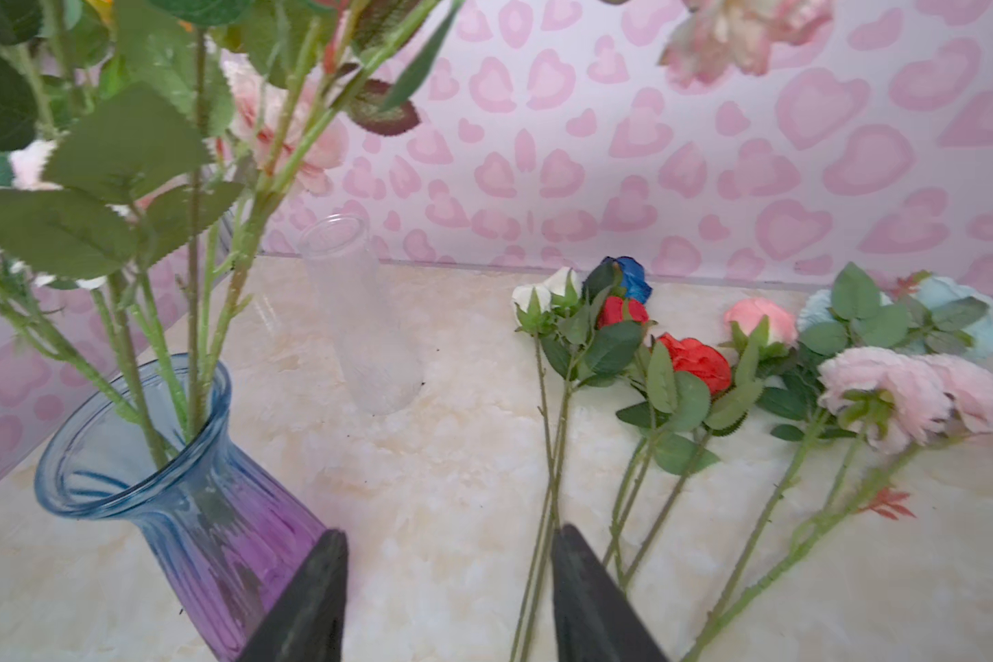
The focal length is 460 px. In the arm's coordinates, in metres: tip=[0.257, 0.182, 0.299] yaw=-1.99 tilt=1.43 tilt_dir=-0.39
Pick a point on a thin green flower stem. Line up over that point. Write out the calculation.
Thin green flower stem: at (881, 477)
Where the gripper would land: below the picture
Error right in the picture ~ 0.290 m
Error up in the picture ~ 0.163 m
Picture right, in the arm's axes = (cos(yaw), sin(yaw)) = (cos(-1.99), sin(-1.99)) = (-0.407, -0.913)
Picture up, in the arm's axes = (-sin(yaw), cos(yaw)) = (0.913, -0.407)
Move = error right * picture right + error up * picture up = 0.290 * (-0.407, -0.913) + 0.163 * (0.913, -0.407) = (0.031, -0.331) m
Goal = tip + move = (0.257, 0.182) + (0.031, -0.331) = (0.288, -0.149) m
Distance to move = sqrt(0.031**2 + (-0.331)**2) = 0.332 m
Lined up already (within 0.02 m)? 0.332 >= 0.02, so no
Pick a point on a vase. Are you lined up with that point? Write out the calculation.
Vase: at (227, 529)
Where the gripper would land: below the picture
Error right in the picture ~ -0.163 m
Error up in the picture ~ 0.104 m
Picture right, in the arm's axes = (cos(yaw), sin(yaw)) = (cos(-1.99), sin(-1.99)) = (-0.407, -0.913)
Picture up, in the arm's axes = (-sin(yaw), cos(yaw)) = (0.913, -0.407)
Move = error right * picture right + error up * picture up = -0.163 * (-0.407, -0.913) + 0.104 * (0.913, -0.407) = (0.161, 0.106) m
Goal = tip + move = (0.257, 0.182) + (0.161, 0.106) = (0.418, 0.288) m
Distance to move = sqrt(0.161**2 + 0.106**2) = 0.193 m
Lined up (within 0.02 m)? 0.193 >= 0.02, so no
